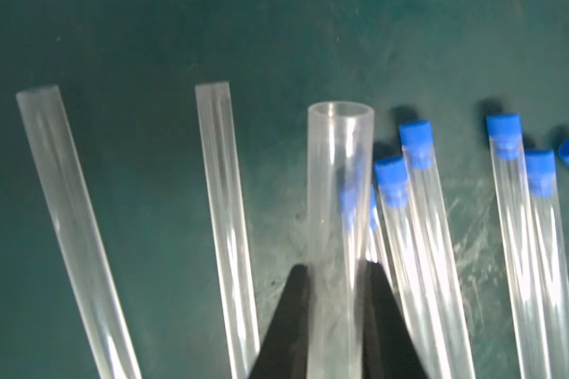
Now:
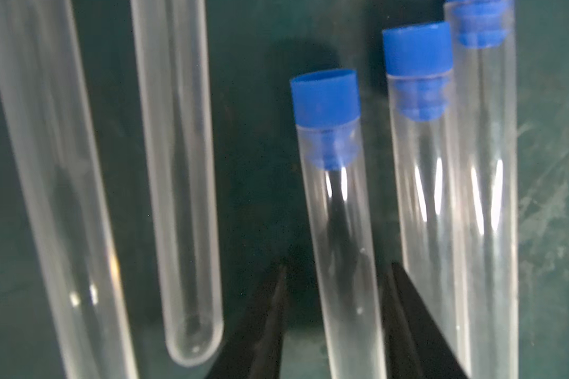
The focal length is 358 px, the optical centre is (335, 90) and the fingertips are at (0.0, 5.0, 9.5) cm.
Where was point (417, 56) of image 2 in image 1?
[391, 176]
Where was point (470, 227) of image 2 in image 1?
[434, 260]
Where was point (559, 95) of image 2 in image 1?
[472, 181]
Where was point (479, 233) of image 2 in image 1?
[440, 263]
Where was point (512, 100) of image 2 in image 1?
[441, 193]
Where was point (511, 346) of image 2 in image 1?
[462, 331]
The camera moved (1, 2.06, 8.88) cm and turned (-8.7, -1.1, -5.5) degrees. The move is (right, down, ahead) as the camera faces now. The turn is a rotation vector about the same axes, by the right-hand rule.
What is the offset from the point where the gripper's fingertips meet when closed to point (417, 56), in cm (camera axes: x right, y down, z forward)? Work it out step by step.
Same point in image 1: (391, 176)
Lens distortion: small, but non-square pixels can throw off triangulation
Depth by eye ~ 7.8 cm
Right of the camera = (x - centre x) * depth / focal length = (417 - 335) * 7.8 / 358 = 1.8 cm
Down from the camera = (y - centre y) * depth / focal length = (56 - 90) * 7.8 / 358 = -0.7 cm
Offset = (right, down, depth) - fingertips = (1.8, -0.7, 7.8) - (0.0, 5.0, 9.5) = (1.8, -5.7, -1.7) cm
Would the fingertips close on that exact spot? no
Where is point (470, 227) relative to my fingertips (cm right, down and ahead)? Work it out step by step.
Same point in image 1: (434, 260)
Lens distortion: small
Corrected for the turn = (434, 260) rotated by (8.7, 1.1, 5.5) degrees = (422, 206)
Parallax in x = 422 - 470 = -48 px
Pixels from centre = 422 - 335 = 87 px
Depth = (focal length * move right - pixels from centre * move ahead) / parallax = (358 * 1 - 87 * 8.88) / (-48) = (358 - 772.56) / (-48) = -414.56 / (-48) = 8.6 cm
Right of the camera ~ 3.3 cm
Down from the camera ~ 3.1 cm
Offset = (right, down, depth) - fingertips = (3.3, 3.1, 8.6) - (0.0, 5.0, 9.5) = (3.3, -1.9, -0.9) cm
Would the fingertips close on that exact spot? no
